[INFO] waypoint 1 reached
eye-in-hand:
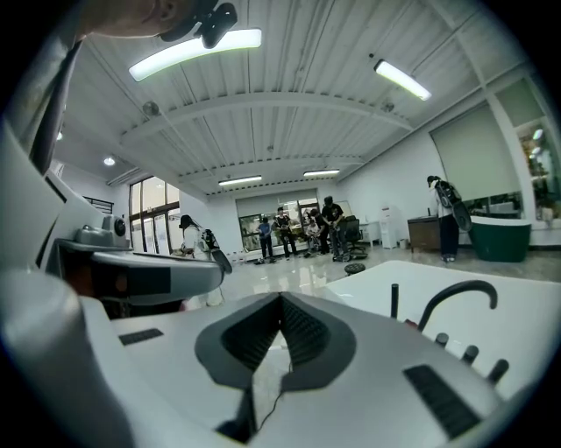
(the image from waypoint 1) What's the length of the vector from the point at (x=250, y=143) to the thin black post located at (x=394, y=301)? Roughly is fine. 3.1 m
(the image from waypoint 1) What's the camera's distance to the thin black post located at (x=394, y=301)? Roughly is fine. 0.4 m
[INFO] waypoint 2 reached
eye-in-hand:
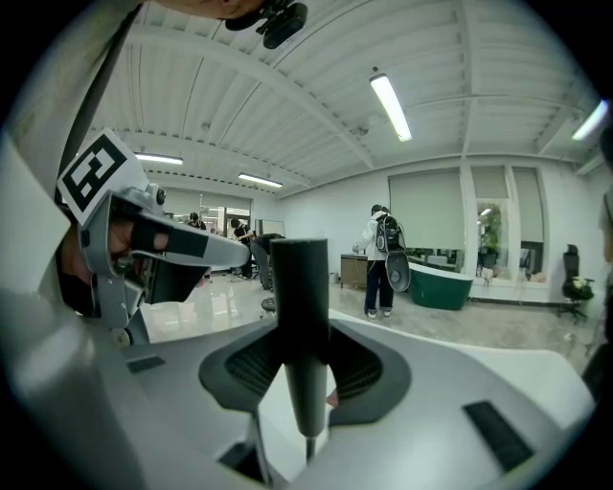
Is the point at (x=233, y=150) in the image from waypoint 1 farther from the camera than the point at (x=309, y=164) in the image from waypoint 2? no
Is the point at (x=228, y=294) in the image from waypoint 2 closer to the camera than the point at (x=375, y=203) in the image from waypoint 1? yes
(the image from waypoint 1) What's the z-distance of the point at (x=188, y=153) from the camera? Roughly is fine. 2.2 m
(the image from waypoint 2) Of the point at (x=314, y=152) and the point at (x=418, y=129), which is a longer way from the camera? the point at (x=314, y=152)
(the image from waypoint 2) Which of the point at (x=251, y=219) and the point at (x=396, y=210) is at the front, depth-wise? the point at (x=396, y=210)
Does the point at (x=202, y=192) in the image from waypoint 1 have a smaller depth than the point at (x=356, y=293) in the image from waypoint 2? no
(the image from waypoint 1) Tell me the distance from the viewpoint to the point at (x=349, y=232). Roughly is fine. 3.7 m
